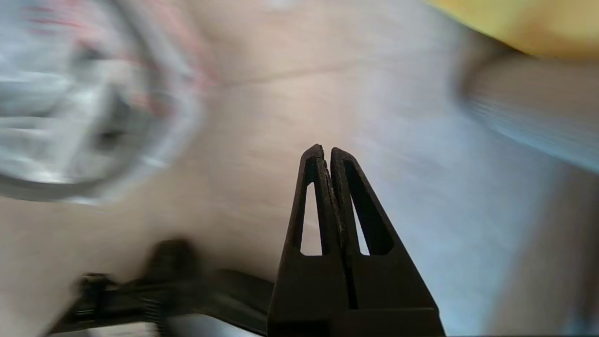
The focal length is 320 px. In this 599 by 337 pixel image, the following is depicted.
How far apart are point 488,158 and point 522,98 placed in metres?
0.268

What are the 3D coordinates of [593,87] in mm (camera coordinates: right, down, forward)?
(324, -89, 341)

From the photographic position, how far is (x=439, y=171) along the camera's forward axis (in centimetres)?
67.1

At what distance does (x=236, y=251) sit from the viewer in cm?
69.7

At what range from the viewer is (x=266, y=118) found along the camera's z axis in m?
0.612

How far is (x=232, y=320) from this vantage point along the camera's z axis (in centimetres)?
48.2

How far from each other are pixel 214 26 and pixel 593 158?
577 mm

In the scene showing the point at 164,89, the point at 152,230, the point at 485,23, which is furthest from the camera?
the point at 152,230

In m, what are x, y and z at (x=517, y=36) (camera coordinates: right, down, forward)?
(0.317, -0.192, 0.452)

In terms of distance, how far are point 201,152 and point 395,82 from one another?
39.6 cm

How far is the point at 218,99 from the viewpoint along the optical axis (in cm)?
59.2

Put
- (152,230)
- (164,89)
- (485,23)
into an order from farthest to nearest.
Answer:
(152,230) → (485,23) → (164,89)

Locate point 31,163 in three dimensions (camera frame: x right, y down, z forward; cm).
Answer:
(-30.2, -0.6, 35.9)

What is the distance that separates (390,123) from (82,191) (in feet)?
1.700

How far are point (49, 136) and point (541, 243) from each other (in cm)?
97.9

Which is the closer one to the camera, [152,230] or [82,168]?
[82,168]

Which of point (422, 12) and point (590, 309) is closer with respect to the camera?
point (422, 12)

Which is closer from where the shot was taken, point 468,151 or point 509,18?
point 509,18

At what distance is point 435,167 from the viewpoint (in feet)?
2.192

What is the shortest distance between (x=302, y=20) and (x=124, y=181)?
393 mm

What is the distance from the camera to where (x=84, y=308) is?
48.0cm

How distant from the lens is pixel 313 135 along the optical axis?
0.631 m

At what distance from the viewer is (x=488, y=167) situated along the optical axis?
0.674 metres
